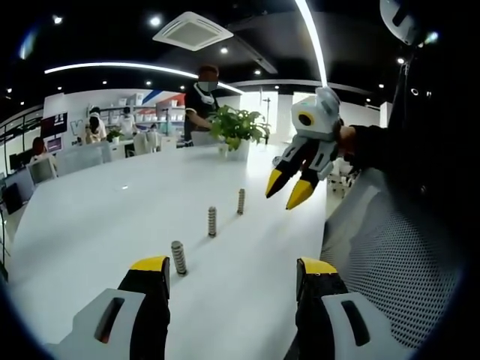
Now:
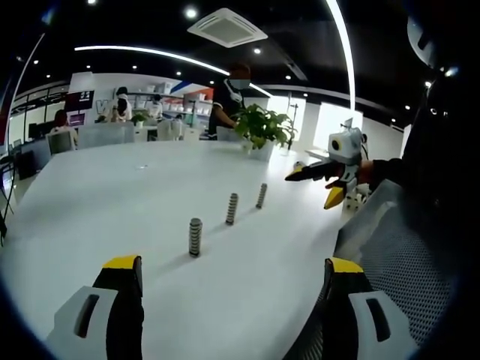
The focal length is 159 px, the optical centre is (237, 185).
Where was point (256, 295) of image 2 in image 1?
[247, 305]
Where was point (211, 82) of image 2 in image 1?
[182, 88]
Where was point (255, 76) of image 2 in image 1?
[223, 77]
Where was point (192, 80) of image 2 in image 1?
[162, 88]
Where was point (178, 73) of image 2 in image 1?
[148, 83]
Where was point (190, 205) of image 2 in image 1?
[172, 222]
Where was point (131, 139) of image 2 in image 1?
[109, 159]
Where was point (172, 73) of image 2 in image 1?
[142, 83]
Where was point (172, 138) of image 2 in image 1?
[150, 150]
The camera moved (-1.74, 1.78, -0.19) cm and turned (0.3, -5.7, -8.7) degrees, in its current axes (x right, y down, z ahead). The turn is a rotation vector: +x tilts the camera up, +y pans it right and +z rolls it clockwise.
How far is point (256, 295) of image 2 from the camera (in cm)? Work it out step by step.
In image 1: (247, 305)
Lens distortion: too large to triangulate
Depth by eye ≈ 15.3 cm
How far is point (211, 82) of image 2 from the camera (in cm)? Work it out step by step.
In image 1: (182, 88)
Lens distortion: too large to triangulate
Depth by eye ≈ 442.9 cm
